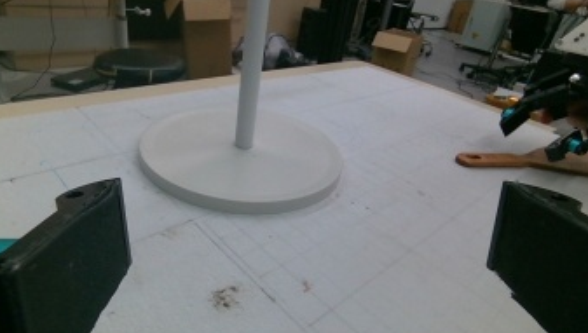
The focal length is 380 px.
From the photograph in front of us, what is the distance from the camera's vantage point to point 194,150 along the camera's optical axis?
1.224 feet

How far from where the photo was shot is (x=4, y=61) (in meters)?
1.92

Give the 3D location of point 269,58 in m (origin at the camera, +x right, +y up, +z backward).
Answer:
(-0.174, 0.751, -2.642)

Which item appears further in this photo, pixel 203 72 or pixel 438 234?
pixel 203 72

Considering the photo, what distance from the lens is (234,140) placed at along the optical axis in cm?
40.7

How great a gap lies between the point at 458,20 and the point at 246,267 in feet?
15.83

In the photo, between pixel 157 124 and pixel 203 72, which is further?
pixel 203 72

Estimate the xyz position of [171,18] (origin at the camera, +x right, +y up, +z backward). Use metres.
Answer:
(-0.764, 0.925, -2.332)

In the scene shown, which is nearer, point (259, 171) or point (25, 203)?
point (25, 203)

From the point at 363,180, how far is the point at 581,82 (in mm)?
286

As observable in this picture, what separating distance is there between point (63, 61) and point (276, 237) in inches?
90.78

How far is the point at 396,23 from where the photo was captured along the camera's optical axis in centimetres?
365.6

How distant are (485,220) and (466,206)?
2.4 cm

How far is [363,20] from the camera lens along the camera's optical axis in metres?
3.63

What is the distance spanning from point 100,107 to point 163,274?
0.30 meters

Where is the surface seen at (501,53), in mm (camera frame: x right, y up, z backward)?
(1998, 1095, -3790)

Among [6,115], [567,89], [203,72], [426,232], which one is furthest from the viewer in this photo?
[203,72]

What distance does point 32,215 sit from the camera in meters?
0.27

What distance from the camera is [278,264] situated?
0.891ft

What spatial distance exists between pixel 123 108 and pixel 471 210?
1.354 ft

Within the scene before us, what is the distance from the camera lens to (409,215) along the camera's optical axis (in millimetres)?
357

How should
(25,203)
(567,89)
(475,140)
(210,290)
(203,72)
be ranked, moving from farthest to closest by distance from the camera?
(203,72) → (475,140) → (567,89) → (25,203) → (210,290)

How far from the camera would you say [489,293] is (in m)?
0.28
